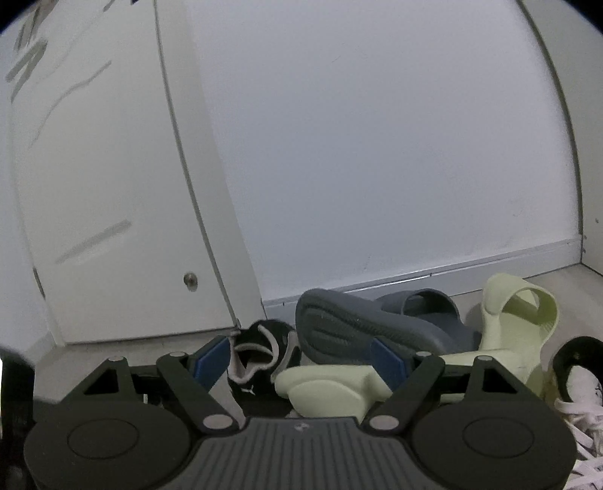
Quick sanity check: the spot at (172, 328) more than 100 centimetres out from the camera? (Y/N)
N
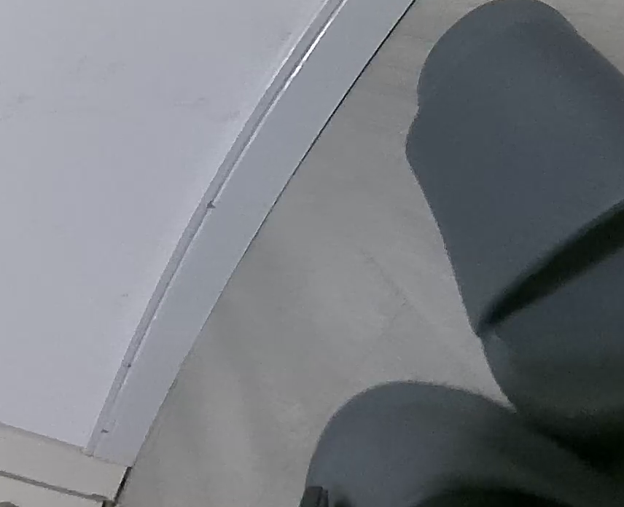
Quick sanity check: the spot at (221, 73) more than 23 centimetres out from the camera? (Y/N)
Y
